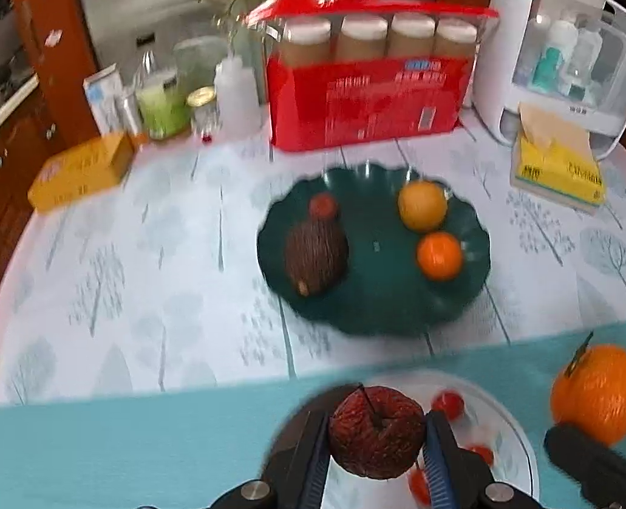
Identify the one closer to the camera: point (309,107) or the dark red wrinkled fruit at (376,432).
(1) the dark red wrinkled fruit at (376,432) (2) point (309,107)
1
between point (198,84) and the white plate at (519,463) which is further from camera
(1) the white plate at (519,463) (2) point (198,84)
2
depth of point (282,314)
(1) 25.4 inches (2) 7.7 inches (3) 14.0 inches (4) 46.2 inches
3
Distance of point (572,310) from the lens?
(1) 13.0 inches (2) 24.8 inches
1
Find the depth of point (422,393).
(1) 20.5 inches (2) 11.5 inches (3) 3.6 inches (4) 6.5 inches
2
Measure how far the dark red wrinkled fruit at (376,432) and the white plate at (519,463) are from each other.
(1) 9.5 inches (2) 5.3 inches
1
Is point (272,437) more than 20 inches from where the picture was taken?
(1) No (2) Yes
1
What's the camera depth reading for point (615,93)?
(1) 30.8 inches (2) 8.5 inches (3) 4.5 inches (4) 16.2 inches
4
